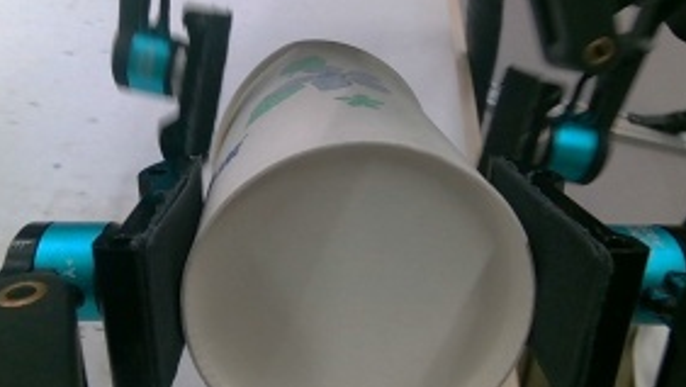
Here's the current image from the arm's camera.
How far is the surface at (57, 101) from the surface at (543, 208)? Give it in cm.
I get 25.2 cm.
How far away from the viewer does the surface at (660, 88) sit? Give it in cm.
I'd estimate 136.1 cm.
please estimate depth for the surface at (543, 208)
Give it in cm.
That's 9.0 cm.
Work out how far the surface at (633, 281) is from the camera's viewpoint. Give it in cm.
Roughly 7.5 cm.
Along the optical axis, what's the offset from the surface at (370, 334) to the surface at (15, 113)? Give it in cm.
The surface at (15, 113) is 16.6 cm farther back.
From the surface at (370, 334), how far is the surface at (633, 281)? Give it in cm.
approx 3.7 cm
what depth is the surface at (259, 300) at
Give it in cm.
About 8.0 cm from the camera.
